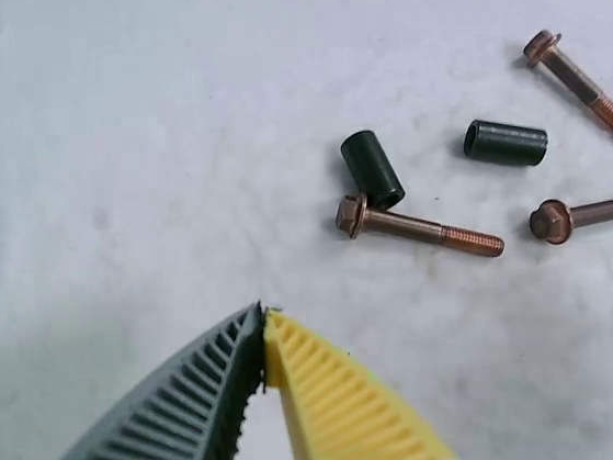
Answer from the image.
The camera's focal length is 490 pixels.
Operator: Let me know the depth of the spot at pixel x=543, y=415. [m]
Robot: It's roughly 0.193 meters from the lens.
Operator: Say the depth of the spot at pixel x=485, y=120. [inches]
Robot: Estimated at 9.3 inches.
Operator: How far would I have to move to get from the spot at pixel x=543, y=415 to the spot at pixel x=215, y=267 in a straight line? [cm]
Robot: Somewhere around 14.3 centimeters.
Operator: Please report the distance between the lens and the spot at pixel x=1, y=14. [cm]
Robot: Roughly 26.1 centimeters from the viewpoint.
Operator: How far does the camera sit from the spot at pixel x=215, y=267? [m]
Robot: That's 0.208 meters.
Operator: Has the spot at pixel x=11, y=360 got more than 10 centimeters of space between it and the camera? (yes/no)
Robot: Yes
